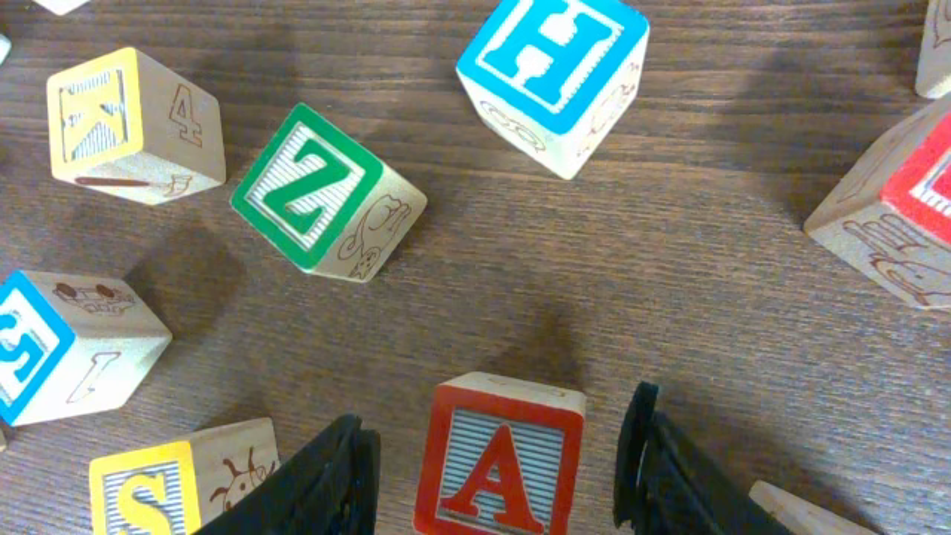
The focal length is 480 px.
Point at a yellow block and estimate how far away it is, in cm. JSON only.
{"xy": [94, 95], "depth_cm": 13.0}
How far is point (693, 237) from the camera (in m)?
0.121
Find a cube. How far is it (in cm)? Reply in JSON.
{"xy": [137, 143], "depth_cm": 12.5}
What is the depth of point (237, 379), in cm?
14.5
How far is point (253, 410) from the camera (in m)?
0.142
